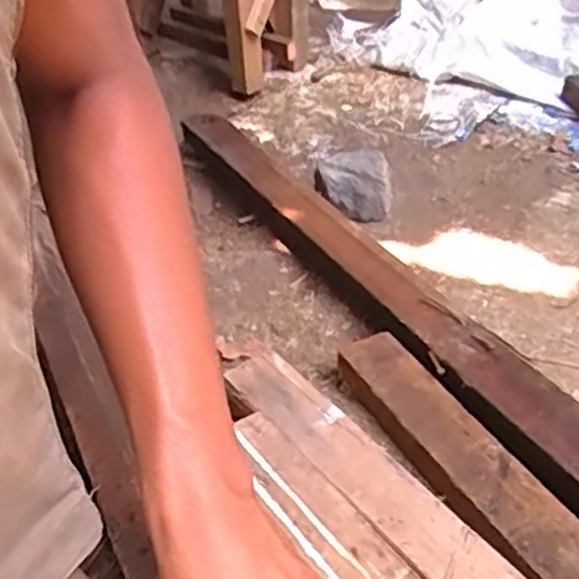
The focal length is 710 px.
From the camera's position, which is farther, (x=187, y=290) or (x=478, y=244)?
(x=478, y=244)

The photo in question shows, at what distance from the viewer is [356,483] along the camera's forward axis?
0.57 meters

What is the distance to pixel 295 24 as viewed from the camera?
1.36 metres

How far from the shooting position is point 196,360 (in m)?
0.35

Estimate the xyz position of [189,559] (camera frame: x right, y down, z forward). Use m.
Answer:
(-0.045, 0.121, 0.311)

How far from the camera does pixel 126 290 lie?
0.35m

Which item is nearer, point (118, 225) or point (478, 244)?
point (118, 225)

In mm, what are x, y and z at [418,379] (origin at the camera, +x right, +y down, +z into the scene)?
(123, 85, 664)

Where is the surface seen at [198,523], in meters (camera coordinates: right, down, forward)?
(-0.041, 0.107, 0.318)

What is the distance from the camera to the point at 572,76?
1.21 m

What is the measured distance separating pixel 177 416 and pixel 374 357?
0.39m

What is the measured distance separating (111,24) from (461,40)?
41.84 inches

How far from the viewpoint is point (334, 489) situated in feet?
1.85

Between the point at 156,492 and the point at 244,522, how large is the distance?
0.141 feet

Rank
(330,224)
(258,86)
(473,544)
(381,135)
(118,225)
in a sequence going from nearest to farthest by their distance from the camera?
(118,225)
(473,544)
(330,224)
(381,135)
(258,86)

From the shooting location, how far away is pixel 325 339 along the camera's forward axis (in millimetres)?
785

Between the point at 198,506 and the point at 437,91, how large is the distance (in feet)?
3.66

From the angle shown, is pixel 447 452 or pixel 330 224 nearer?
pixel 447 452

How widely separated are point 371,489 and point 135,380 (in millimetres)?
286

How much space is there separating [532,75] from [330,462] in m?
0.95

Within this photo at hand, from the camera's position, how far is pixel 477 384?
0.63 m

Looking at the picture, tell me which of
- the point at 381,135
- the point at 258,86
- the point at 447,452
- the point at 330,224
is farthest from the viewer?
the point at 258,86

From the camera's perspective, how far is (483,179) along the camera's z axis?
1045 millimetres
